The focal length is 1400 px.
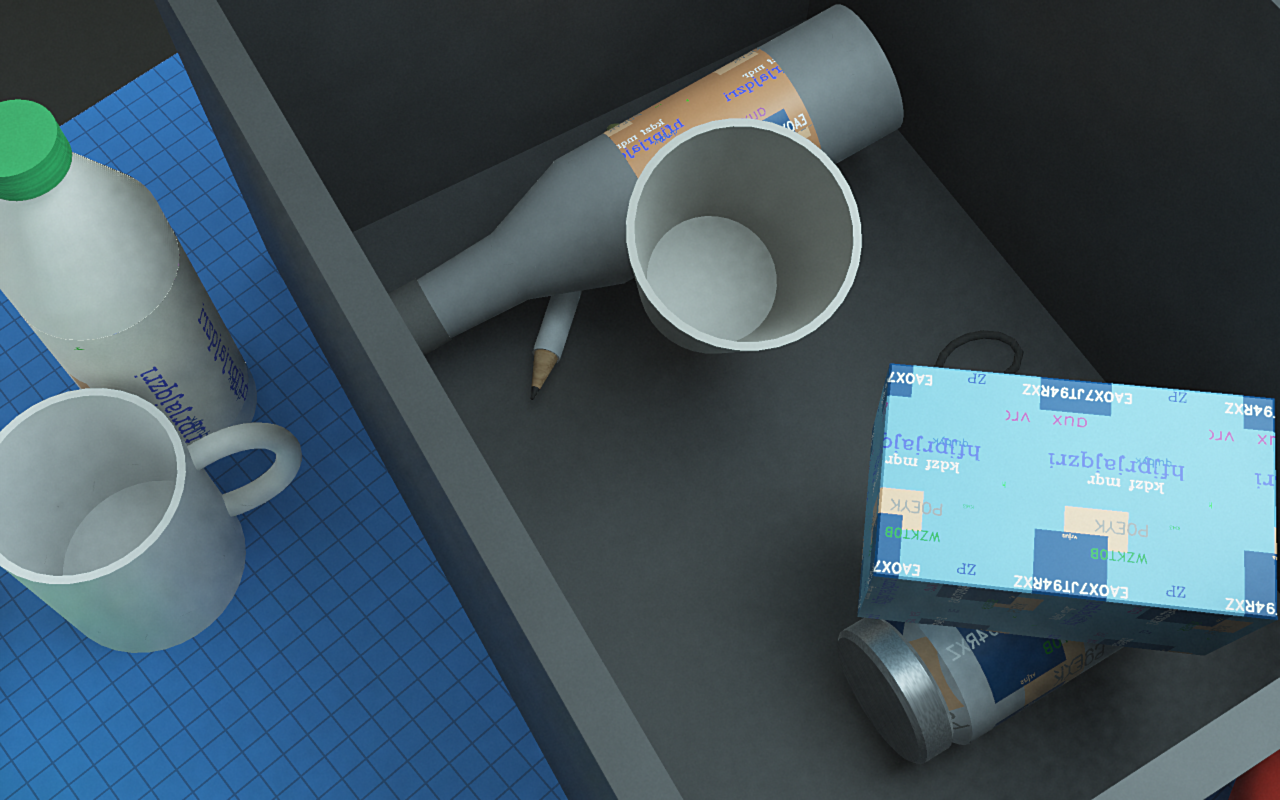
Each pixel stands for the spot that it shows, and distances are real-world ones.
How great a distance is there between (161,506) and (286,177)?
0.783 ft

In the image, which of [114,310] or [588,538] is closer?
[114,310]

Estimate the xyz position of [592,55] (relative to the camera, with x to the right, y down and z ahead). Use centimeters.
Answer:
(-2.1, -15.6, 63.4)

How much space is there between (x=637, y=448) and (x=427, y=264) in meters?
0.133

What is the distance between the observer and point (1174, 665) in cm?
55.3

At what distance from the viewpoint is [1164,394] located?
446 millimetres

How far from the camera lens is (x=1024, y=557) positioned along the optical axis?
17.04 inches

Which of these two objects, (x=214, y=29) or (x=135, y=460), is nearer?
(x=214, y=29)

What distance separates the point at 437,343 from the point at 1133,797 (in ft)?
1.161

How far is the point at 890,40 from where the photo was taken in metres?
0.637

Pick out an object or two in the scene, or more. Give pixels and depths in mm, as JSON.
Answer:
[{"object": "cup", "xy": [741, 237], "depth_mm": 578}, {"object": "mug", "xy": [111, 499], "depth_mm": 586}]

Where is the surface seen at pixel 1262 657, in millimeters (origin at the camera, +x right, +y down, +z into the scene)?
(246, 102, 555)

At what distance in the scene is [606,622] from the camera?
0.562 metres

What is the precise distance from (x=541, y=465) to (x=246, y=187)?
0.164m

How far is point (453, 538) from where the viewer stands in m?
0.411

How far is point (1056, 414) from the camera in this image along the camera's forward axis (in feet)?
1.465

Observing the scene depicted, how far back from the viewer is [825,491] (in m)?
0.587
